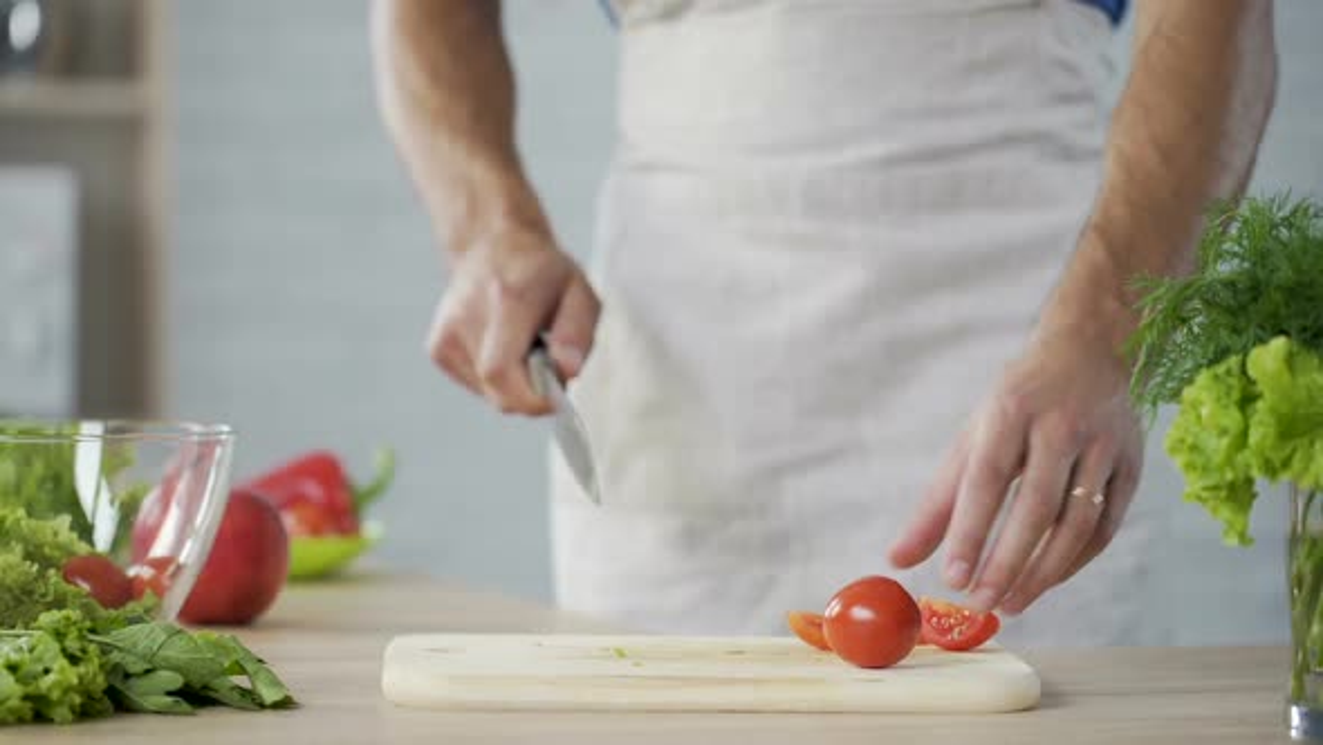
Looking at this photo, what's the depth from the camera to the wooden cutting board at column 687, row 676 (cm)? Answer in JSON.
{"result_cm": 158.7}
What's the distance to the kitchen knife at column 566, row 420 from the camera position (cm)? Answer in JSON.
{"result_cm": 207.3}
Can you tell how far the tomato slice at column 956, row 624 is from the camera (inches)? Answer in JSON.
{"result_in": 67.1}
